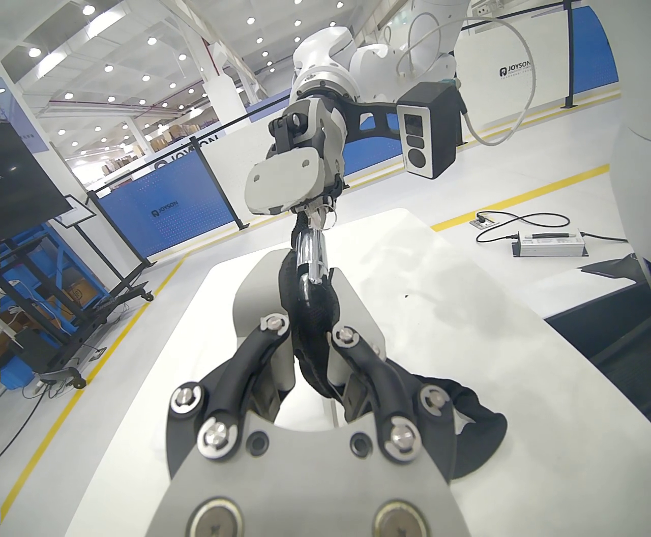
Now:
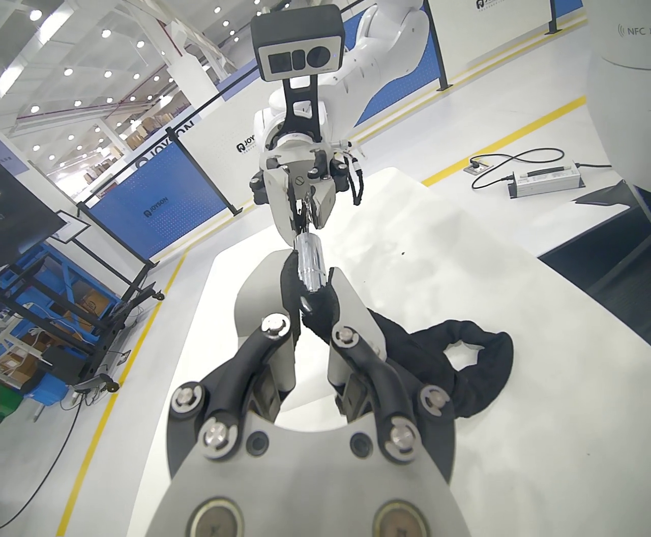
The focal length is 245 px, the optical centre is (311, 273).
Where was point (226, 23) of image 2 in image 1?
[265, 54]
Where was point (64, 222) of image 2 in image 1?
[70, 207]
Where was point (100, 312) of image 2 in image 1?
[85, 303]
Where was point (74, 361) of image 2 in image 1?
[46, 349]
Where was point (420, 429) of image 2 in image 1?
on the gripper
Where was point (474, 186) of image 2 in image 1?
[478, 239]
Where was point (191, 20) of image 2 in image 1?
[233, 44]
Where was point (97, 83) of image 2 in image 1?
[134, 84]
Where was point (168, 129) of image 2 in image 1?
[192, 138]
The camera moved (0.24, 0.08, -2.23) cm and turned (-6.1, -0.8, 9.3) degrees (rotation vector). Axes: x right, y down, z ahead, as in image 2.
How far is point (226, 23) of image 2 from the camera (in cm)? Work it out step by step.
Same point in image 1: (265, 54)
Lens distortion: too large to triangulate
Estimated depth ≈ 453.1 cm
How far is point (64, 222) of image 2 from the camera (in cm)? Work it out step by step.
Same point in image 1: (70, 207)
Lens distortion: too large to triangulate
Estimated depth ≈ 208.6 cm
